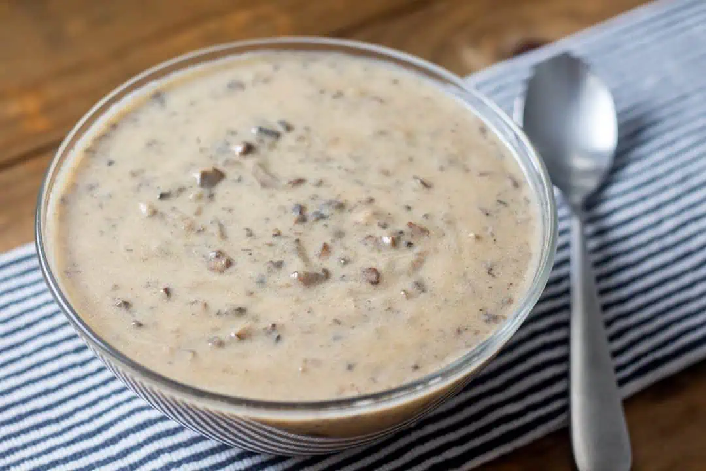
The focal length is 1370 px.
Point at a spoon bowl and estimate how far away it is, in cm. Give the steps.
Location: (571, 125)
Edges: (555, 56), (586, 199)
Size in pixels = √((586 − 555)² + (199 − 56)²) = 146 px
Real size ≈ 5.4 cm
Distance = focal length × real size ÷ size in pixels = 1370 × 5.4 ÷ 146 = 50.7 cm
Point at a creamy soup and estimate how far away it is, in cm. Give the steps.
Location: (292, 225)
Edges: (52, 225), (536, 229)
Size in pixels = √((536 − 52)² + (229 − 225)²) = 484 px
Real size ≈ 14.8 cm
Distance = focal length × real size ÷ size in pixels = 1370 × 14.8 ÷ 484 = 41.9 cm
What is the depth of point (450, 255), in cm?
41.2
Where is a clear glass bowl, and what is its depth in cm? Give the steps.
Location: (335, 411)
Edges: (116, 373), (550, 189)
Size in pixels = √((550 − 116)² + (373 − 189)²) = 471 px
Real size ≈ 13.2 cm
Distance = focal length × real size ÷ size in pixels = 1370 × 13.2 ÷ 471 = 38.4 cm
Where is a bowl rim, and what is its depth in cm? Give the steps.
Location: (338, 403)
Edges: (38, 212), (554, 251)
Size in pixels = √((554 − 38)² + (251 − 212)²) = 517 px
Real size ≈ 14.9 cm
Distance = focal length × real size ÷ size in pixels = 1370 × 14.9 ÷ 517 = 39.5 cm
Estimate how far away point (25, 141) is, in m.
0.513
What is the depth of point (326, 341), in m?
0.388
